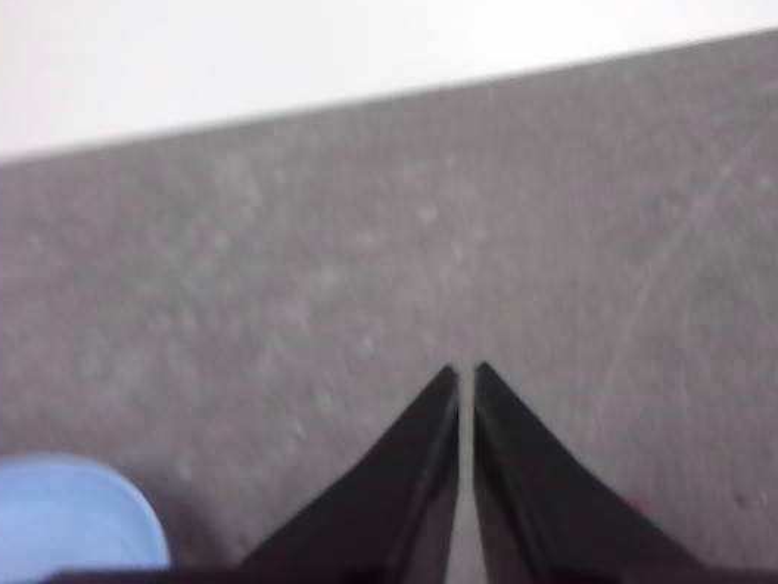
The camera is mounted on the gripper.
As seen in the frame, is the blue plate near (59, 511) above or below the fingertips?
Below.
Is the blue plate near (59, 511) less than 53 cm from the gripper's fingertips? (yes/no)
Yes.
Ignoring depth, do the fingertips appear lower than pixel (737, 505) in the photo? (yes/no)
No.
